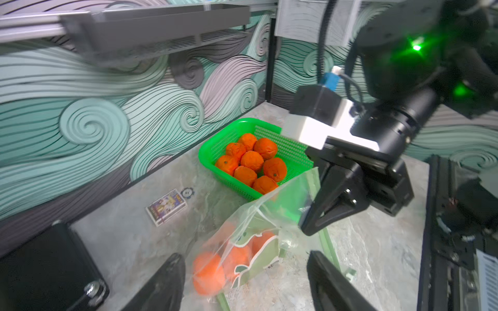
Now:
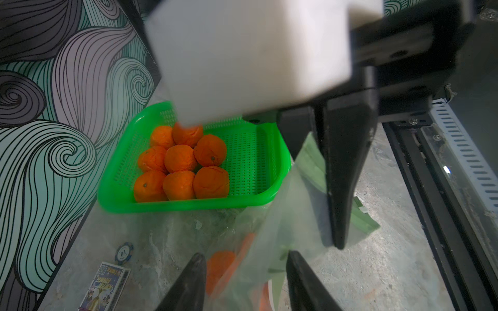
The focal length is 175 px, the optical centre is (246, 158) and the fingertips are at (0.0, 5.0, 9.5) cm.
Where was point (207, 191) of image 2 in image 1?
[261, 191]
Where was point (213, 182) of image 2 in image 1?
[268, 188]
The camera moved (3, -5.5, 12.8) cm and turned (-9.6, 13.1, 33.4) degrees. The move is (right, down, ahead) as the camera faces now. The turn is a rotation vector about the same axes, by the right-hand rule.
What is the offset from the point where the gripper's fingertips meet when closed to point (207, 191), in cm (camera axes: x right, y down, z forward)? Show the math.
Match in image 1: (261, 191)
Lens distortion: small
With the camera's turn undone = (261, 191) rotated by (9.6, -13.1, -33.4) degrees = (230, 161)
Parallax in y = 161 - 191 = -30 px
Pixels from centre = 161 - 158 = 3 px
Depth = (focal length * move down - pixels from centre * move ahead) / parallax = (175 * (-5.5) - 3 * 12.8) / (-30) = (-962.5 - 38.4) / (-30) = -1000.9 / (-30) = 33.4 cm
Right of the camera ≈ -7.4 cm
Down from the camera ≈ 5.9 cm
From the fingertips = (right, down, depth) - fingertips = (-7.4, 5.9, 33.4) - (0.0, 5.0, 9.5) = (-7.4, 0.9, 23.9) cm
Between the fingers? no
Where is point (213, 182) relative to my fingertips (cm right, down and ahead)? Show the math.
Match in image 1: (268, 188)
Lens distortion: small
With the camera's turn undone = (268, 188) rotated by (9.6, -13.1, -33.4) degrees = (234, 154)
Parallax in y = 154 - 182 = -28 px
Pixels from centre = 154 - 158 = -4 px
Depth = (focal length * move down - pixels from centre * move ahead) / parallax = (175 * (-5.5) - (-4) * 12.8) / (-28) = (-962.5 - (-51.2)) / (-28) = -911.3 / (-28) = 32.5 cm
Right of the camera ≈ -6.1 cm
Down from the camera ≈ 4.3 cm
From the fingertips = (right, down, depth) - fingertips = (-6.1, 4.3, 32.5) - (0.0, 5.0, 9.5) = (-6.1, -0.7, 23.0) cm
Between the fingers? no
